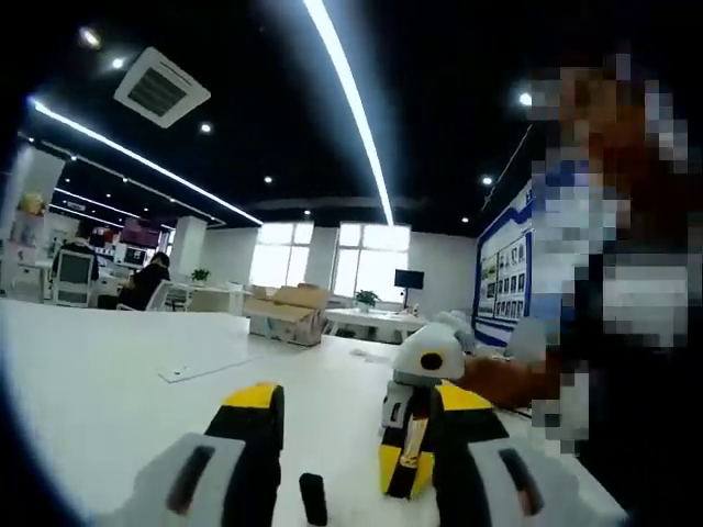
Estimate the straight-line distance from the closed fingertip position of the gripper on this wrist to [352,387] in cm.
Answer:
33.5

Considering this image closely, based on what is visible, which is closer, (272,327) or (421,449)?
(421,449)

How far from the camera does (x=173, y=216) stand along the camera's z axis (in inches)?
188.26

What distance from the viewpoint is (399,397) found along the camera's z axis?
225mm

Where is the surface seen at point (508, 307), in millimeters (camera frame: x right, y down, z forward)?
(2209, 420, 2823)

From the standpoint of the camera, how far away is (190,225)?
4.76m

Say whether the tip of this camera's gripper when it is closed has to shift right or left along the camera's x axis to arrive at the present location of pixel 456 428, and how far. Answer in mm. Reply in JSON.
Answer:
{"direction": "right", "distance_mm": 40}

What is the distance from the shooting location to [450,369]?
0.694ft

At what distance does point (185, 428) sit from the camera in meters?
0.17

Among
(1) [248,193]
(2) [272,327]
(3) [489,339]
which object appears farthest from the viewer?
(1) [248,193]

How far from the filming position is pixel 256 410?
7.7 centimetres

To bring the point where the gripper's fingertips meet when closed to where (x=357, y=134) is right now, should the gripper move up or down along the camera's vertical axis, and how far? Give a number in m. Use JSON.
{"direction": "up", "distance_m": 1.793}

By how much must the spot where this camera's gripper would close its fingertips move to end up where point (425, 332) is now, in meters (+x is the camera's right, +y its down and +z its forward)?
(0.075, 0.005, 0.104)

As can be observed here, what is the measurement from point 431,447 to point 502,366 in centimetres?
24.0

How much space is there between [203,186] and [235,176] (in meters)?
0.88

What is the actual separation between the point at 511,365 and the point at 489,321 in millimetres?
3733

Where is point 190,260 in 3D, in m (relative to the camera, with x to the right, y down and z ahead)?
(-4.240, -0.469, 4.864)

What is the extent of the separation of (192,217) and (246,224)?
156.3cm

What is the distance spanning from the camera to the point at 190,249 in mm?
4843

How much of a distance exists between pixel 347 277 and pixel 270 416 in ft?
17.04

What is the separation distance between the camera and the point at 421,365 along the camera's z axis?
219mm

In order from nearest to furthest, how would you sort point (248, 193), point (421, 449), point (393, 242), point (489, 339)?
point (421, 449), point (489, 339), point (248, 193), point (393, 242)

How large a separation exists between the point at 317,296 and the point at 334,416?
558 mm

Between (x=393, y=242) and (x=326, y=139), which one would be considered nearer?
(x=326, y=139)

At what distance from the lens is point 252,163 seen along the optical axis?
9.858 ft

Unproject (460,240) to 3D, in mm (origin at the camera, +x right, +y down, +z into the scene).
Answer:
(2394, -864, 4853)

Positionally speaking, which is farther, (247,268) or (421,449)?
(247,268)
